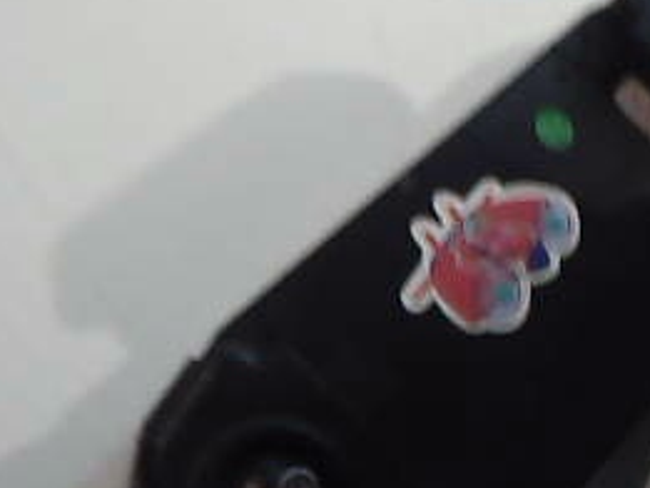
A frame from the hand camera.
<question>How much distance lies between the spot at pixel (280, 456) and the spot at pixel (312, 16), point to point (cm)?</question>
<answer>12.8 cm</answer>
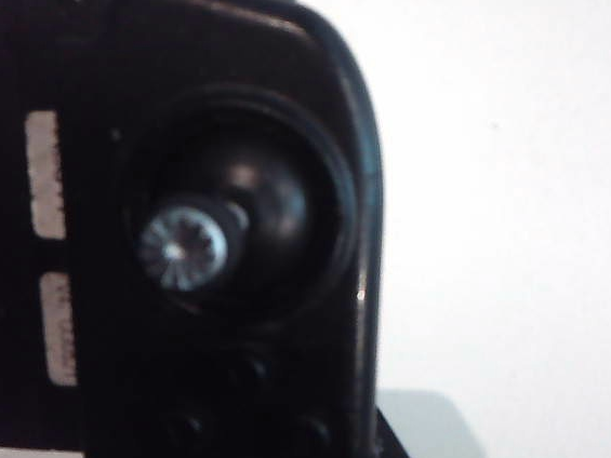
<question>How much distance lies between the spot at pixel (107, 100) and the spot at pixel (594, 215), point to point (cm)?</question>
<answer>8.9 cm</answer>
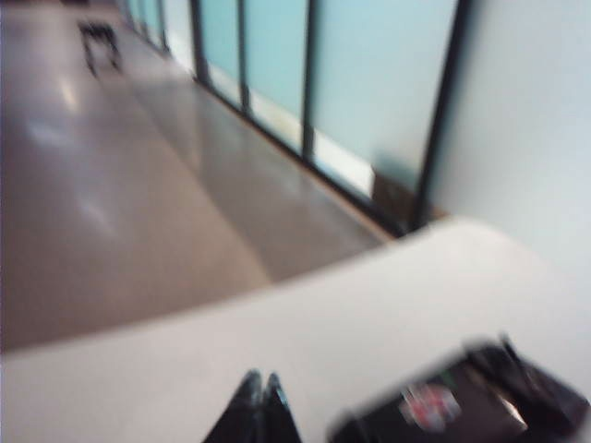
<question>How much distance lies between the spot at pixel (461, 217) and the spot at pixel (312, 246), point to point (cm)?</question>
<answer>67.8 cm</answer>
